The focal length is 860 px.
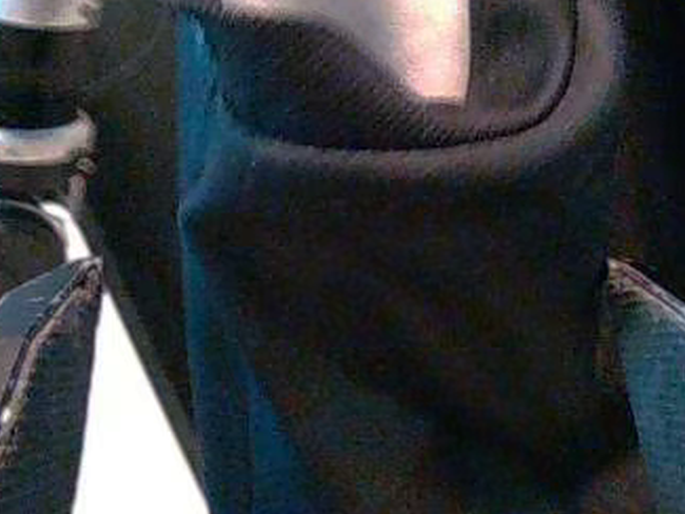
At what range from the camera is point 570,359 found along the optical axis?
0.105 m

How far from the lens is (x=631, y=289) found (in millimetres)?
101

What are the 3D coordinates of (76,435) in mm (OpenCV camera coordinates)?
(-30, 20, 97)

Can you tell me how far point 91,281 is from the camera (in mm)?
105

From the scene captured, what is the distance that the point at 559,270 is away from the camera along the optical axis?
0.103 m

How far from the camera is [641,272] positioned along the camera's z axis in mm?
100

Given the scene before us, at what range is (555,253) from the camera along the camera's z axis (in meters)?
0.103

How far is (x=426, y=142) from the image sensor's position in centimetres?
9.6

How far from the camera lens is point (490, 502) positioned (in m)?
0.122

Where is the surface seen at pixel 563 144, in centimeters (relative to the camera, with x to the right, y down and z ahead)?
(2.4, -1.3, 9.6)

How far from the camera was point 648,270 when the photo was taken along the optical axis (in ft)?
0.328
